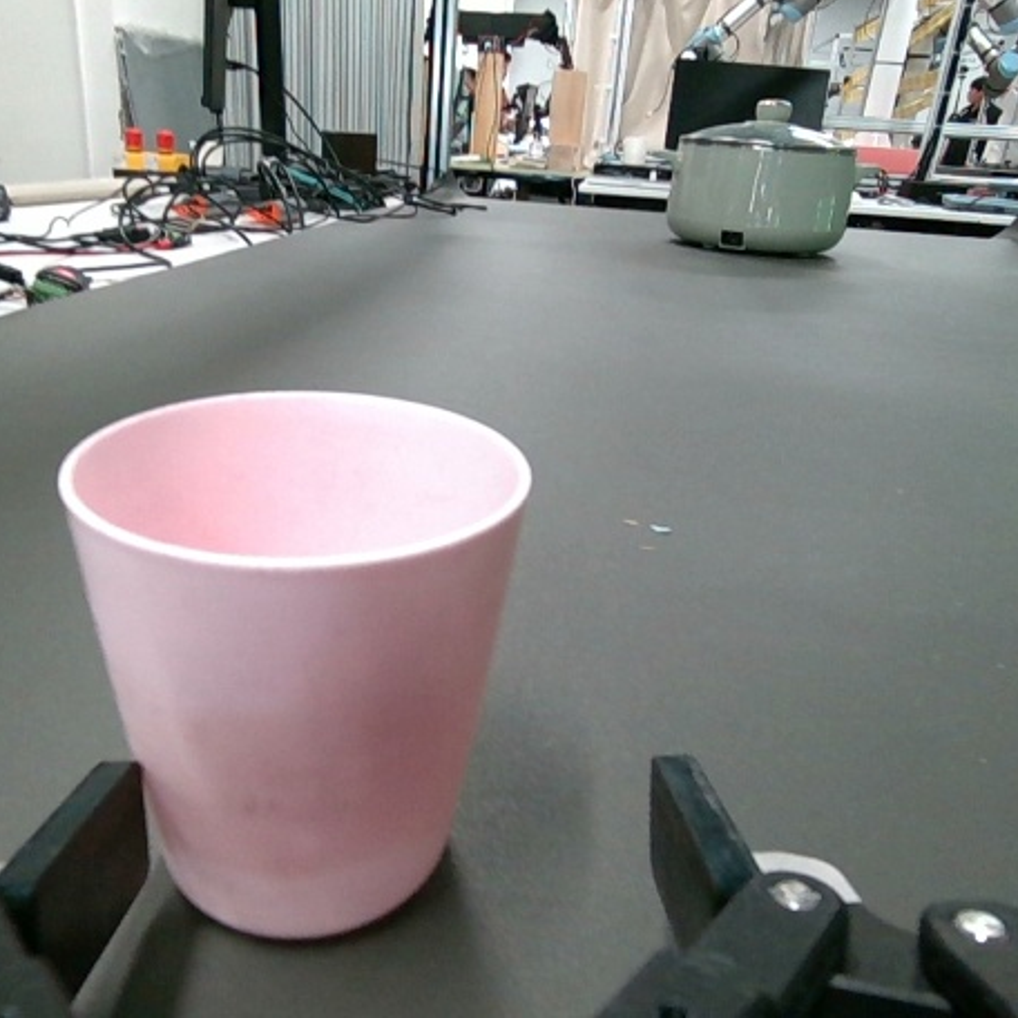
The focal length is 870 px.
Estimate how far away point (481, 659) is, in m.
0.14
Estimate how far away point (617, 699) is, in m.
0.22
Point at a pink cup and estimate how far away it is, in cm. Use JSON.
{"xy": [280, 682], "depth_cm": 11.9}
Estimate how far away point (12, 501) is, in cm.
31.4
